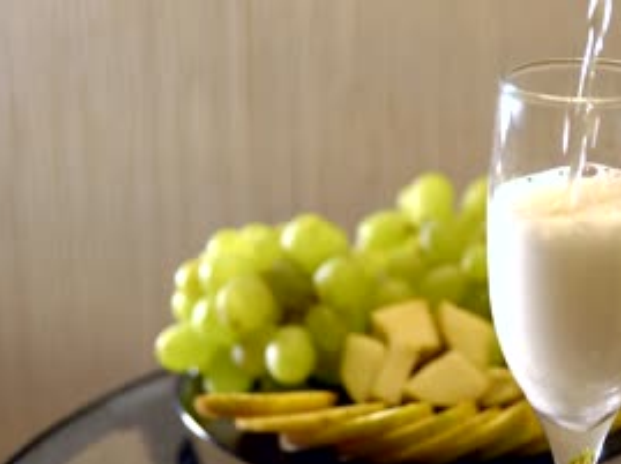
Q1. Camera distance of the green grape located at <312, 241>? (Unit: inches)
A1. Looks like 39 in.

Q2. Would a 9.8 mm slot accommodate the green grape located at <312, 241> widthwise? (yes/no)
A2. no

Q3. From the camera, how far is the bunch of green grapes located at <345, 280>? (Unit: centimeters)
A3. Looks like 96 cm.

